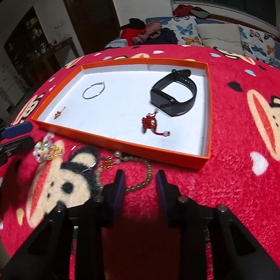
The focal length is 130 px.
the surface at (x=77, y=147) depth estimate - 17.0cm
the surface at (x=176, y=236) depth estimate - 9.2cm
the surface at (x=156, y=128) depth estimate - 15.7cm
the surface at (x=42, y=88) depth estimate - 38.2cm
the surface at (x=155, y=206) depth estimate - 11.2cm
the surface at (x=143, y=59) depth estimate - 23.0cm
